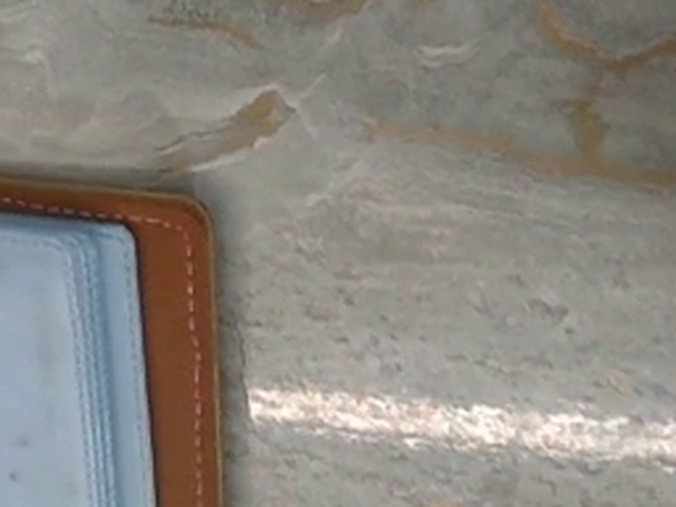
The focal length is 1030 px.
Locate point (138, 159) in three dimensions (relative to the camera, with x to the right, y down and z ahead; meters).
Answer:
(-0.032, -0.015, 0.161)

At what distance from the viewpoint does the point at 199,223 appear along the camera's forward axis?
0.15 meters

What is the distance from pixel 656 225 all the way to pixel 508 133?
0.02 metres

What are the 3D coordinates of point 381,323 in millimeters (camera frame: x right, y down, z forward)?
(6, 11, 157)

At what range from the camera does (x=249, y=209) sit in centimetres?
15.8

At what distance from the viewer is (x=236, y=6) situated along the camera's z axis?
0.15m

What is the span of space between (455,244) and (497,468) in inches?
1.41

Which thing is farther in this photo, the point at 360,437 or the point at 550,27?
the point at 360,437

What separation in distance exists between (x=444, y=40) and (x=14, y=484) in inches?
4.13

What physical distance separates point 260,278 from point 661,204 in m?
0.06

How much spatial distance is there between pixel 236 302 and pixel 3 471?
5.3 cm

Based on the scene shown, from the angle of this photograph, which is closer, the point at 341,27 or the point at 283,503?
the point at 341,27

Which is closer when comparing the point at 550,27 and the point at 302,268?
the point at 550,27

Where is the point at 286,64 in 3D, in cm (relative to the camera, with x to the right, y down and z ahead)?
(-0.8, -2.7, 14.9)

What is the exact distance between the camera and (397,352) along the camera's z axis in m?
0.16

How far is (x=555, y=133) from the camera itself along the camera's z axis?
0.14 m

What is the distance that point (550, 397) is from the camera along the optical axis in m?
0.15

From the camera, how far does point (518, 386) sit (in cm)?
15.3

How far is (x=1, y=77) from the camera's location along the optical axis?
16.4cm

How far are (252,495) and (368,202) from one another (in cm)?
5.7

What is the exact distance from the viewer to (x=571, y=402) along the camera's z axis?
5.96 inches
